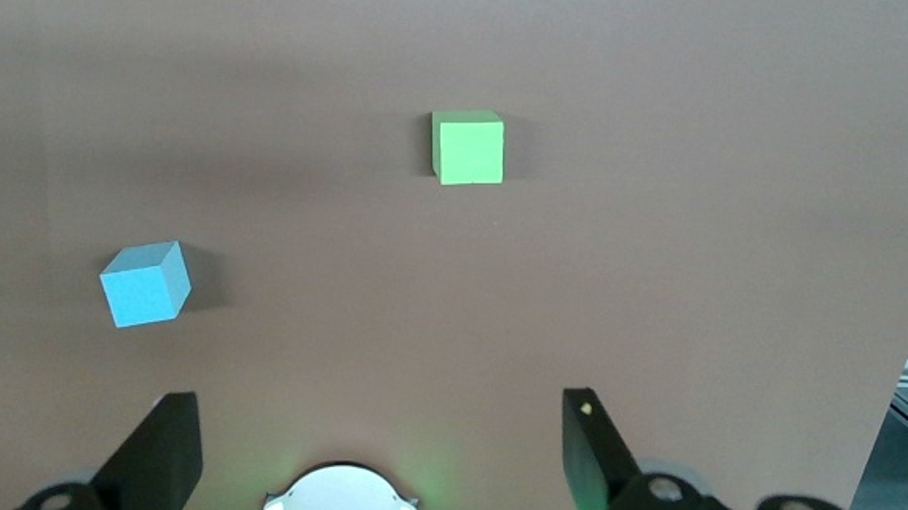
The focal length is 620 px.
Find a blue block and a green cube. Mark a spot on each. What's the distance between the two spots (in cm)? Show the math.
Blue block: pixel (144, 281), depth ≈ 58.6 cm
Green cube: pixel (468, 137), depth ≈ 57.0 cm
Offset across the image ≈ 33.6 cm
Depth offset = 58.6 − 57.0 = 1.6 cm
Total distance = √(offset across the image² + depth offset²) = √(33.6² + 1.6²) = 33.6 cm
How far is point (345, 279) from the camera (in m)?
0.67
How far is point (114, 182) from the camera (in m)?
0.62
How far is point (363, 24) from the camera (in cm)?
59.0
